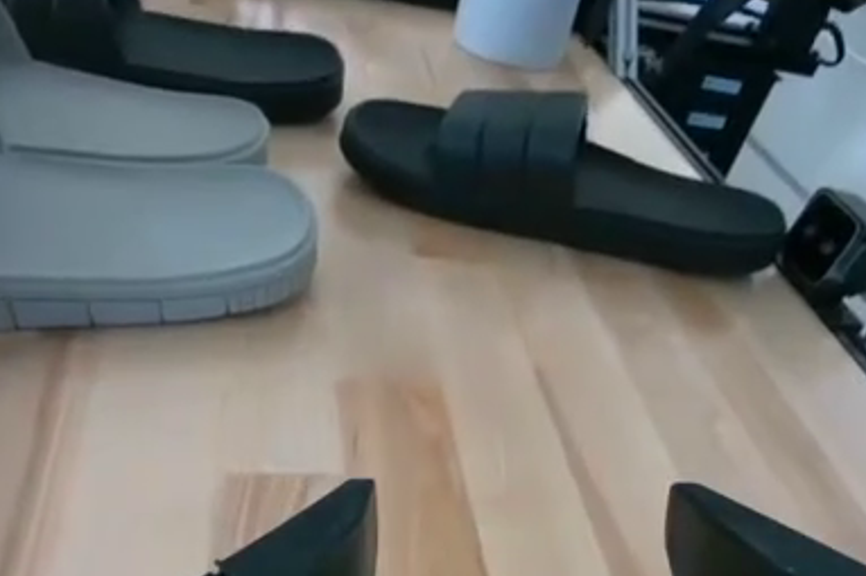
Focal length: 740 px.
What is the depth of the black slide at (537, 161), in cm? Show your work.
True size: about 23.6 cm
Edge pixels: (346, 120), (782, 215)
Apparent size = sqrt((782 - 346)^2 + (215 - 120)^2) = 446 px
Distance = focal length * true size / apparent size = 740 * 23.6 / 446 = 39.2 cm
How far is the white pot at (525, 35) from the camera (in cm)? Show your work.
True size: about 9.2 cm
Edge pixels: (458, 17), (573, 22)
Apparent size = sqrt((573 - 458)^2 + (22 - 17)^2) = 115 px
Distance = focal length * true size / apparent size = 740 * 9.2 / 115 = 59.2 cm
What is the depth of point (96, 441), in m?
0.23
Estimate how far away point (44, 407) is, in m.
0.23
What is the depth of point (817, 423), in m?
0.29
